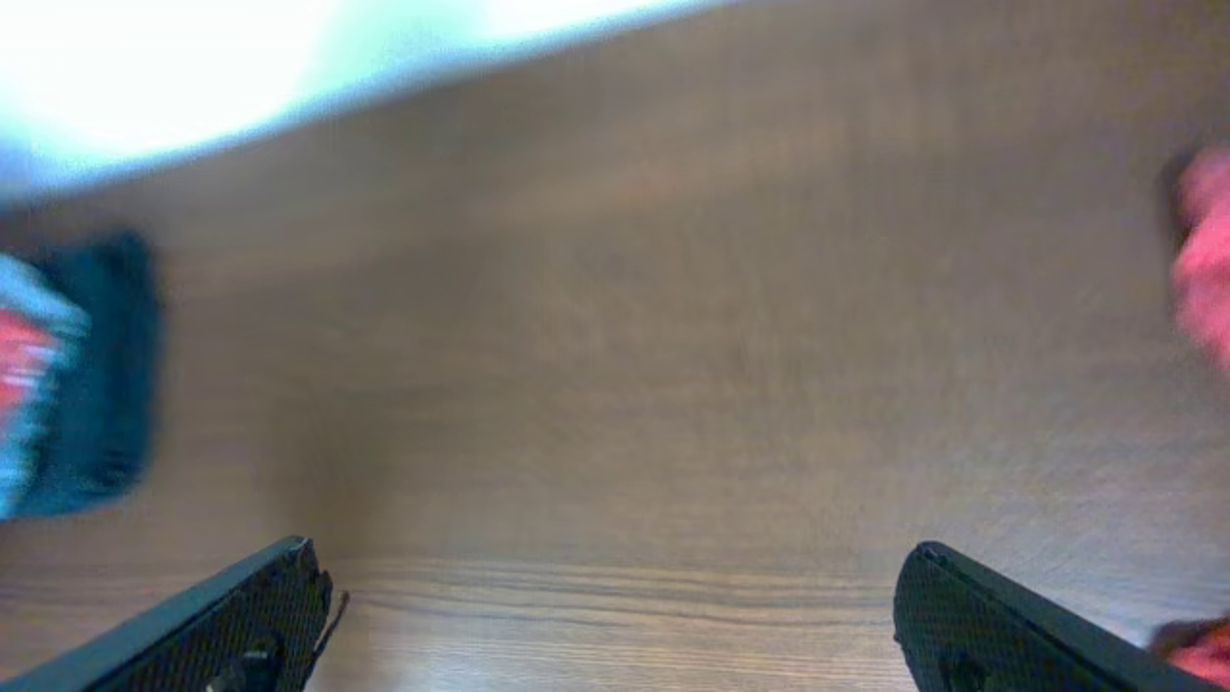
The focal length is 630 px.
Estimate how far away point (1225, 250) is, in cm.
30.0
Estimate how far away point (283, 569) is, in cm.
8.4
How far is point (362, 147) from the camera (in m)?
0.515
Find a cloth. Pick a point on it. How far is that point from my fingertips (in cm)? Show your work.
Where the fingertips would meet: pixel (608, 573), depth ≈ 9.5 cm
Cloth: pixel (91, 454), depth ≈ 51.7 cm
Forward = object depth - fingertip depth = 51.7 - 9.5 = 42.2 cm
Right of the fingertips ≈ -43.4 cm
Down from the fingertips ≈ 5.8 cm
Distance = √(forward² + right² + down²) = √(42.2² + (-43.4)² + 5.8²) = 60.8 cm
